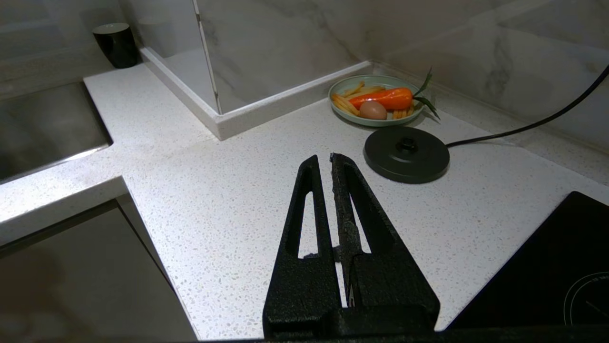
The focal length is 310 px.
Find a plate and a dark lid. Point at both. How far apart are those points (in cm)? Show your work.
Plate: at (373, 80), depth ≈ 69.2 cm
Dark lid: at (407, 155), depth ≈ 50.0 cm
Gap in the image plane ≈ 18.1 cm
Depth gap = 69.2 − 50.0 = 19.2 cm
Distance = √(gap in the image plane² + depth gap²) = √(18.1² + 19.2²) = 26.4 cm
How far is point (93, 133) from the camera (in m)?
0.614
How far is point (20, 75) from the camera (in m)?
0.794
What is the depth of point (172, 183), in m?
0.492
